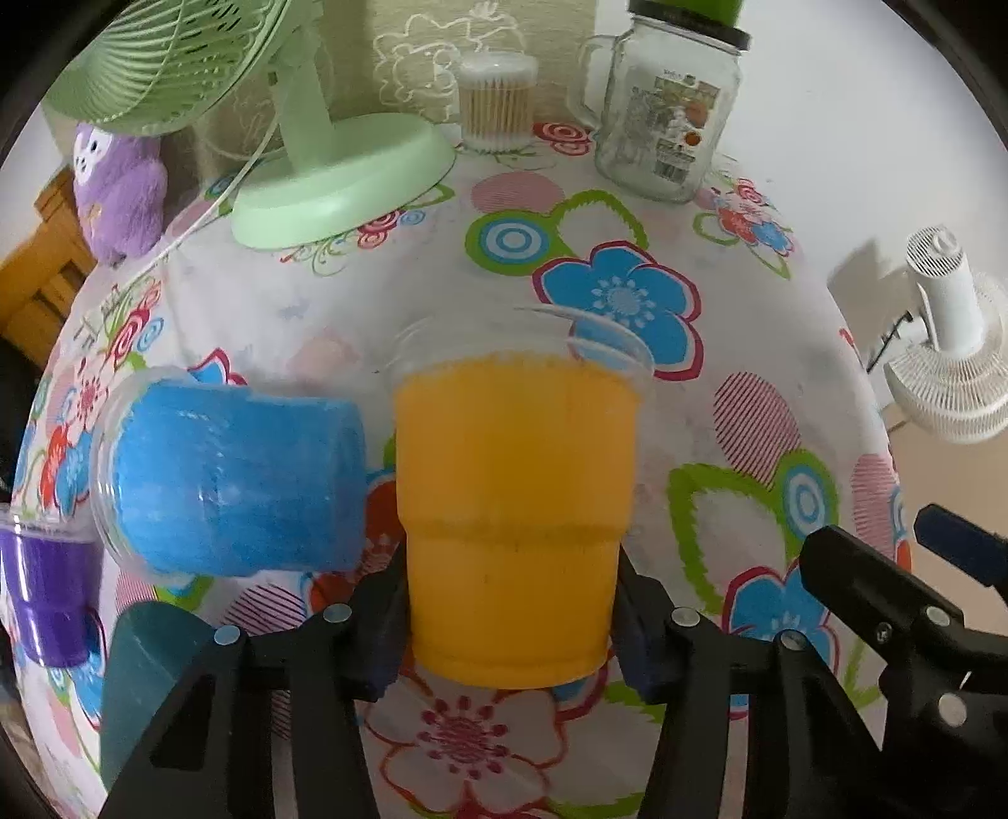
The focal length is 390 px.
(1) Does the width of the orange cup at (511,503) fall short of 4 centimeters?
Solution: Nope
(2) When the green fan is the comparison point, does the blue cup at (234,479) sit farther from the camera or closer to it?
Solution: Closer
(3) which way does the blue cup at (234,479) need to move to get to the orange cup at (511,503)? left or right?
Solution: Right
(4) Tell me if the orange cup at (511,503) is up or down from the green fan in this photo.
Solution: Down
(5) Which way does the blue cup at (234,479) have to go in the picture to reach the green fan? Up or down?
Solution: Up
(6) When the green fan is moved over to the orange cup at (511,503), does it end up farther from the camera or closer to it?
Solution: Closer
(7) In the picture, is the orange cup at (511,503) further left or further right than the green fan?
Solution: Right
